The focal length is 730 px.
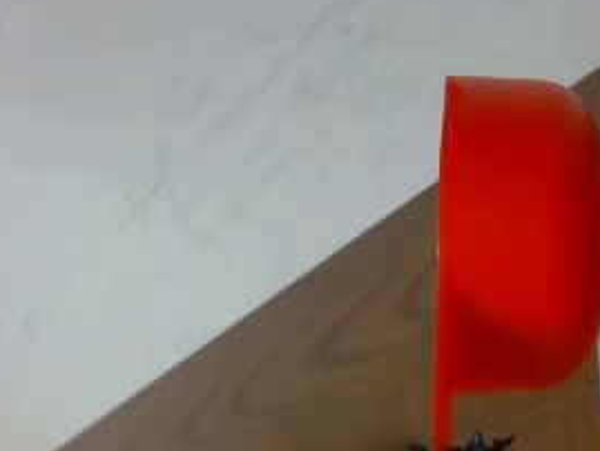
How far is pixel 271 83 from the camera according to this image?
50.4cm

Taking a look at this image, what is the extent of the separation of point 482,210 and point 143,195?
0.537 m

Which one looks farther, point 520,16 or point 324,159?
point 324,159

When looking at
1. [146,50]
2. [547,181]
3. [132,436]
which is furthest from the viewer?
[132,436]

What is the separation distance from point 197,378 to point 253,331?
0.293ft

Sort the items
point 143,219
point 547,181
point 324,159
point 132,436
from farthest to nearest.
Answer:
point 132,436
point 143,219
point 324,159
point 547,181

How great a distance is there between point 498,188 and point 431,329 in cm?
35.7

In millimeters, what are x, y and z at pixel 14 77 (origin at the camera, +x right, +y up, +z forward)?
(-193, 102, 550)

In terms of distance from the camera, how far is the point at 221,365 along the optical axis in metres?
0.685

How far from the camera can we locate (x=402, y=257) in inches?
20.22

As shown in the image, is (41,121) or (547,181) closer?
(547,181)

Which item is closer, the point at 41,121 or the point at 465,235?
the point at 465,235

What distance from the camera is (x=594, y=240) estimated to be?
0.297 feet

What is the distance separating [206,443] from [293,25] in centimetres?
34.9

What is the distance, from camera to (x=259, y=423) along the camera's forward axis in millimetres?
555

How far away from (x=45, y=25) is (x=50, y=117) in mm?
78

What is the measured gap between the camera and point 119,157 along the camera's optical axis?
583mm

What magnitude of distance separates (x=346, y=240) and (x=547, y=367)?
504mm

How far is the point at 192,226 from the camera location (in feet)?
2.042

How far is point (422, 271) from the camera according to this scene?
481mm

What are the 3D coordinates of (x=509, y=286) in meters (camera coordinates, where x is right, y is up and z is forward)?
(0.027, -0.008, 0.089)

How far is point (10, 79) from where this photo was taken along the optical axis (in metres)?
0.551

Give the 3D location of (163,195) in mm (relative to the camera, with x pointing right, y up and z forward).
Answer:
(-103, 23, 603)
